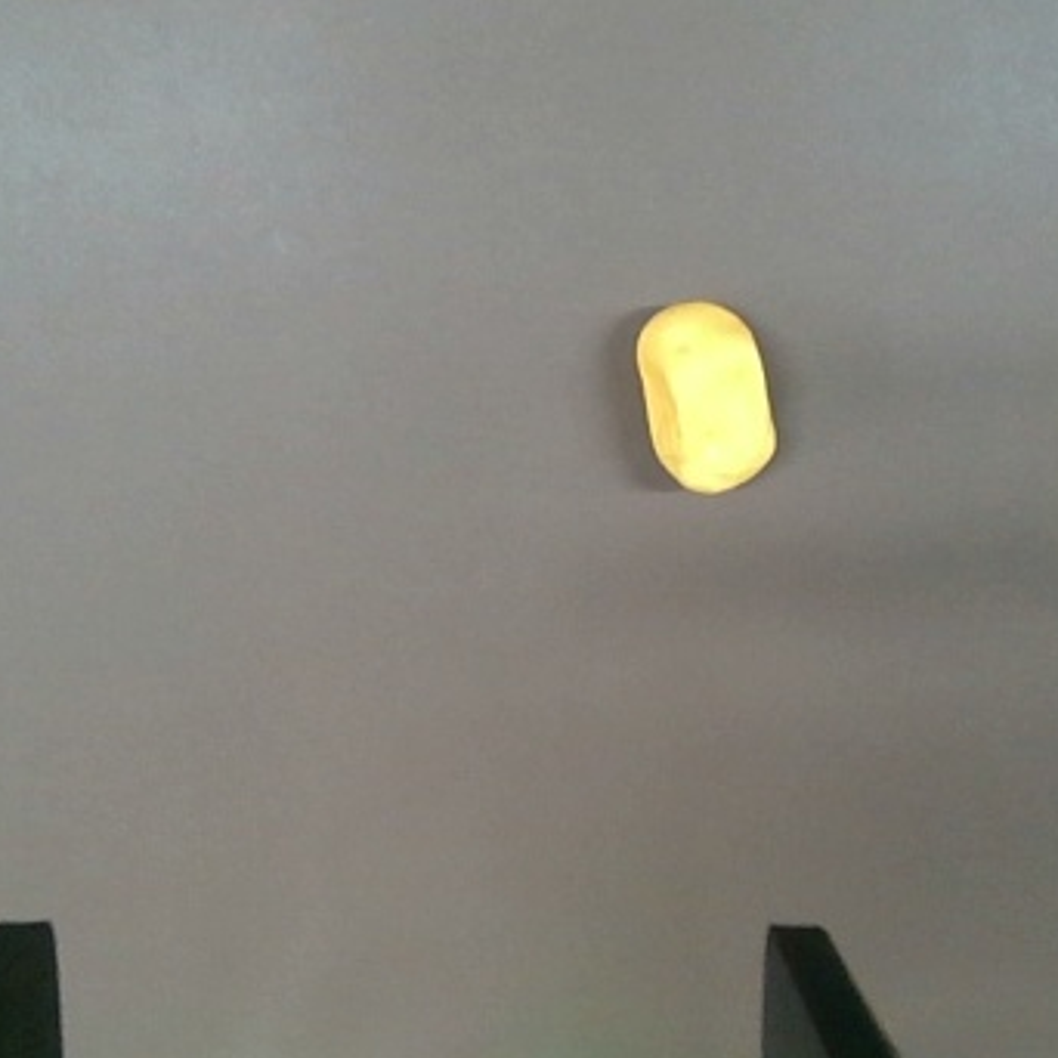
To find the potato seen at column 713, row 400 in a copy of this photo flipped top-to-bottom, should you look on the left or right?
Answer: Right
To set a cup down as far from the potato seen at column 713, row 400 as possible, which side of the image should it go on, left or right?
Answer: Left
